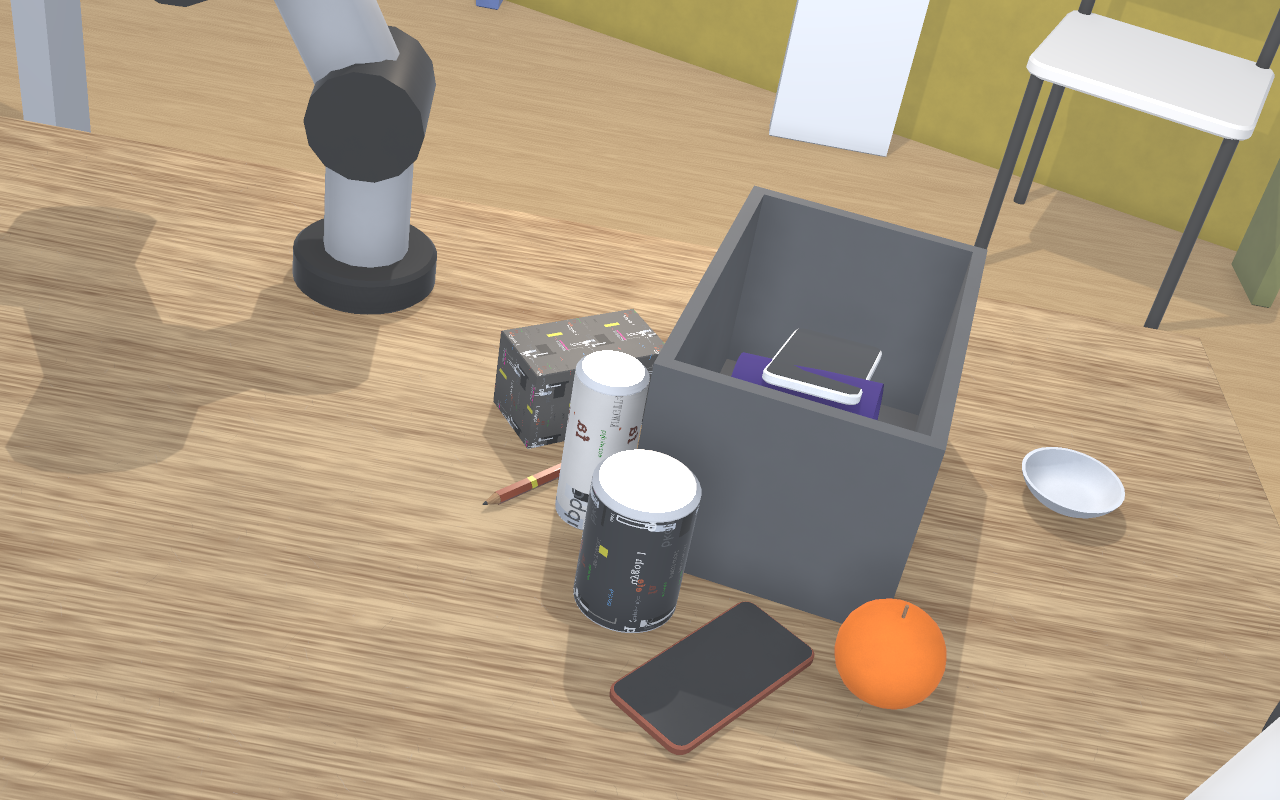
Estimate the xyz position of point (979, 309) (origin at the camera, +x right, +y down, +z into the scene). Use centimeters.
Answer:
(34.3, -9.1, 141.9)

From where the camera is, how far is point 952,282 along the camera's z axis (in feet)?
3.822

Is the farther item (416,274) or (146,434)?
(416,274)

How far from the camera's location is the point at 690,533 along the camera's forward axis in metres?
0.942

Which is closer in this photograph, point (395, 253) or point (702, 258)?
point (395, 253)

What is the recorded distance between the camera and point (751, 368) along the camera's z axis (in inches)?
42.08

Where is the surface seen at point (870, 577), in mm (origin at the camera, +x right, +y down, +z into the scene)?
(161, 124, 984)

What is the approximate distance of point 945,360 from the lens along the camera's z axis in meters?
1.045

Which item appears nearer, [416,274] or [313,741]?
[313,741]

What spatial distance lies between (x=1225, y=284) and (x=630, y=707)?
8.503 ft

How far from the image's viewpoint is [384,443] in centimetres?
110.2

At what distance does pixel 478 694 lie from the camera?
0.908 m

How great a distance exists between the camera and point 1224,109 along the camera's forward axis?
8.769 ft

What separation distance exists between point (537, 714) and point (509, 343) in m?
0.329

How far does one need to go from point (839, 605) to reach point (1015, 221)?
7.790 feet

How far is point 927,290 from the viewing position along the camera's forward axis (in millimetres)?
1176

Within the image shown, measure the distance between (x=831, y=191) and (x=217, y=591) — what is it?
2425 mm
